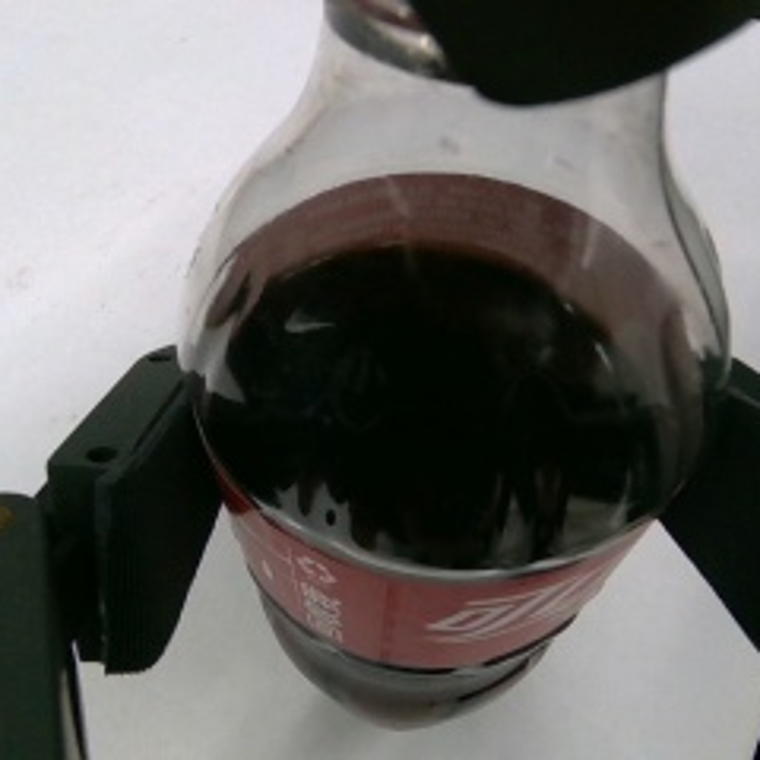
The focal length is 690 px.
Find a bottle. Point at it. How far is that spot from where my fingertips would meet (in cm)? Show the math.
Where the fingertips would meet: pixel (442, 426), depth ≈ 11.4 cm
Bottle: pixel (454, 346), depth ≈ 6.6 cm
Forward = object depth - fingertip depth = 6.6 - 11.4 = -4.8 cm
Right of the fingertips ≈ -0.3 cm
Down from the fingertips ≈ -1.1 cm
Total distance = sqrt(forward^2 + right^2 + down^2) = sqrt((-4.8)^2 + (-0.3)^2 + (-1.1)^2) = 4.9 cm
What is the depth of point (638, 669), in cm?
19.3
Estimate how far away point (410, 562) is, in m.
0.07
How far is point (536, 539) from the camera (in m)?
0.07
